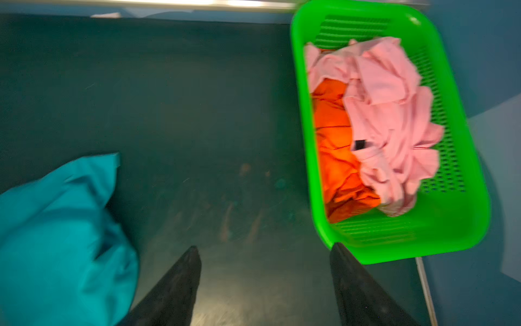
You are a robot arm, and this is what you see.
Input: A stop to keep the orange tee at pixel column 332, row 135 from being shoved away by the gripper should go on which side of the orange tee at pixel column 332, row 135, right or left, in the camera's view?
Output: right
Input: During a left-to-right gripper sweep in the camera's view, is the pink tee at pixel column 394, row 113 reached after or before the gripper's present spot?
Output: after
